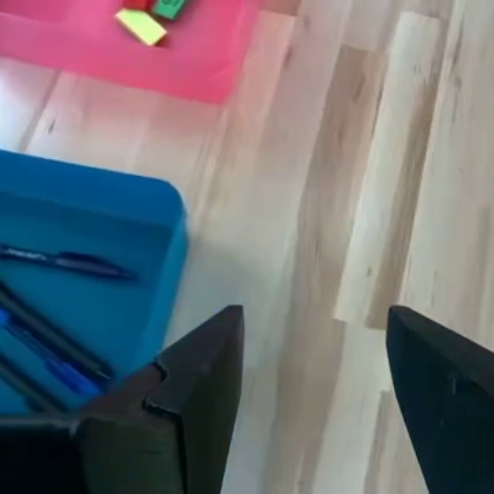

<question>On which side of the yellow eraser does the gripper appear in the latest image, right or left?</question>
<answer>Right</answer>
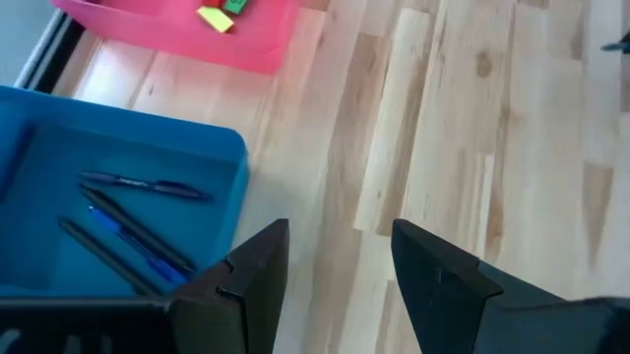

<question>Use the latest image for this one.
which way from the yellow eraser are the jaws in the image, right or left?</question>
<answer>Right</answer>
